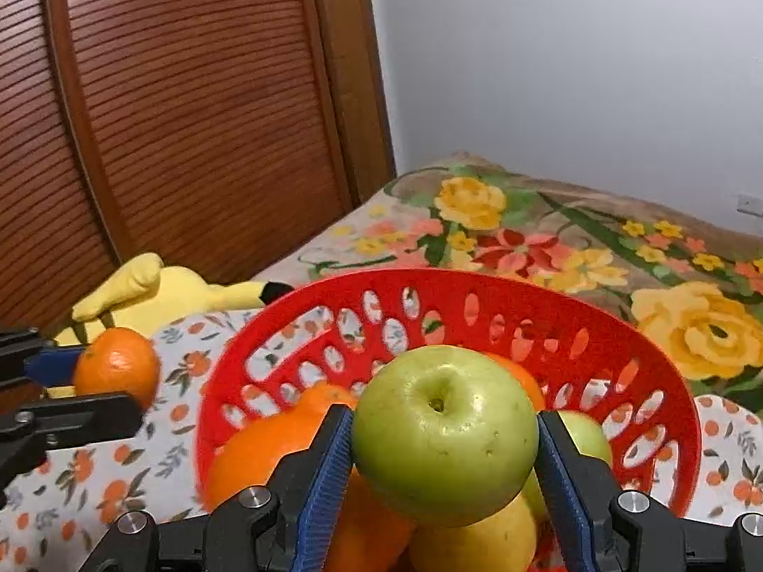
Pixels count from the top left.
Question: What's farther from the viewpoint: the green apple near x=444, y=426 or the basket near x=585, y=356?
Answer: the basket

